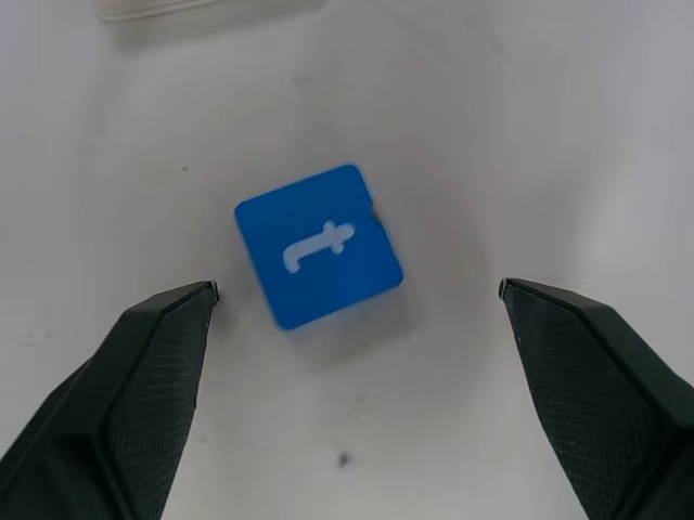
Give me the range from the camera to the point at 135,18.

Approximately 0.118 m

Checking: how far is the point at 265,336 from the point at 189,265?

Approximately 0.026 m

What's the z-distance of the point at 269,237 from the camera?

Approximately 0.097 m

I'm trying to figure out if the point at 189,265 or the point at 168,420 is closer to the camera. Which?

The point at 168,420

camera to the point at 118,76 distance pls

Approximately 0.115 m

